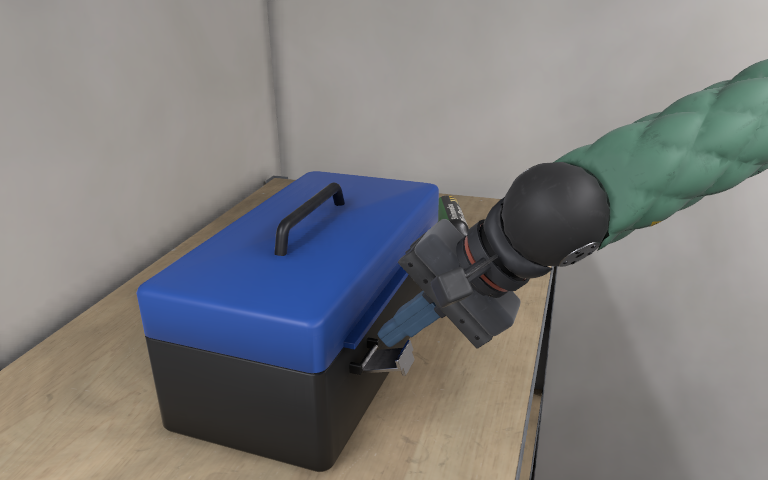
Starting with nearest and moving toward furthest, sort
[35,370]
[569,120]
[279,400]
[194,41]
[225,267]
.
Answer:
[279,400] → [225,267] → [35,370] → [194,41] → [569,120]

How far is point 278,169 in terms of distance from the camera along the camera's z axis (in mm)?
1555

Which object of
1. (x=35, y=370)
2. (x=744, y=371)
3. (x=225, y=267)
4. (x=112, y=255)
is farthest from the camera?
(x=744, y=371)

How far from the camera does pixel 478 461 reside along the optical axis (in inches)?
26.07

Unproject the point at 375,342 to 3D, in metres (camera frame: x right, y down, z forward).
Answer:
(-0.009, 0.111, 0.694)

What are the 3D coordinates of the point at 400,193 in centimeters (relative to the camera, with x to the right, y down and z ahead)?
(2.2, -6.3, 87.4)

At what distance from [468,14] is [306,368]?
93.4cm

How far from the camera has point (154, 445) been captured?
0.69 metres

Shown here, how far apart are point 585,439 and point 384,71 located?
3.378ft

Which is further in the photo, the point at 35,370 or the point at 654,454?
the point at 654,454

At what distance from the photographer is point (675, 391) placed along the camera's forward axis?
148.7 centimetres

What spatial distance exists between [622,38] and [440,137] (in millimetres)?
412

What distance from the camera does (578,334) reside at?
150.4 cm

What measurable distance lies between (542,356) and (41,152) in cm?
109.6

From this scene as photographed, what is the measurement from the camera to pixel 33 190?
0.86 m

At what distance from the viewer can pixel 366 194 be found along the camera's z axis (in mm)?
872

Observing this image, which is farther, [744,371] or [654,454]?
[654,454]

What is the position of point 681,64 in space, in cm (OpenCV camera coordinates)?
(56.2, -33.2, 121.2)

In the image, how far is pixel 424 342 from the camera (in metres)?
0.86

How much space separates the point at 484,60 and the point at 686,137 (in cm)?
85.9

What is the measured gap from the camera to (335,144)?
149.7 centimetres

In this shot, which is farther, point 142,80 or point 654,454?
point 654,454

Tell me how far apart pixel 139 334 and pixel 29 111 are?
32.9 cm
